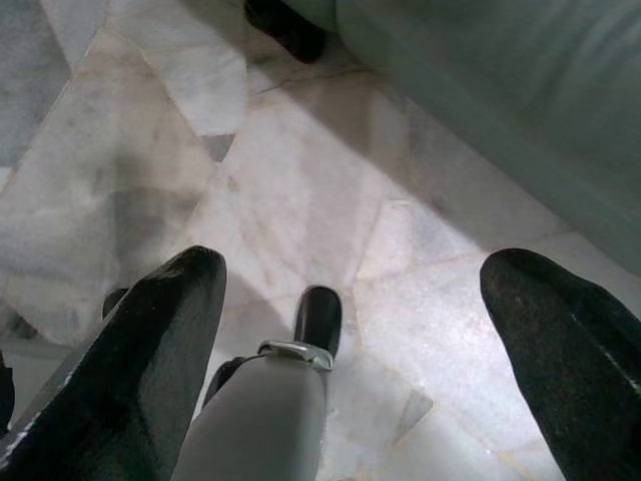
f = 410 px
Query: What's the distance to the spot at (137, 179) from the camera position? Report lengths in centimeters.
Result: roughly 67.7 cm
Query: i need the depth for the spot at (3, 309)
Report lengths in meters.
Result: roughly 0.669 m
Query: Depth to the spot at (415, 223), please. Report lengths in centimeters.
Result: roughly 64.6 cm
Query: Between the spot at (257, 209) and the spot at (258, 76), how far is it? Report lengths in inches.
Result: roughly 8.9 in
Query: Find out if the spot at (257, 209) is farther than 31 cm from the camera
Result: yes
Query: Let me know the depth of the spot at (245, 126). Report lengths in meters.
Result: roughly 0.675 m
